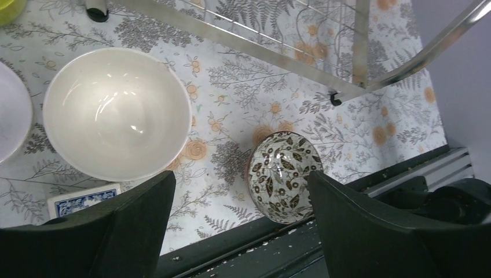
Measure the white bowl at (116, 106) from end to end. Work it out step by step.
Actual span ≈ 11.5 cm
Edge pixels: (116, 48), (116, 180)
Span in pixels = 180 - 48 = 132 px
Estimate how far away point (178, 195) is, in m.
0.312
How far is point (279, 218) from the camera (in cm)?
31.3
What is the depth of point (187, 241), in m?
0.309
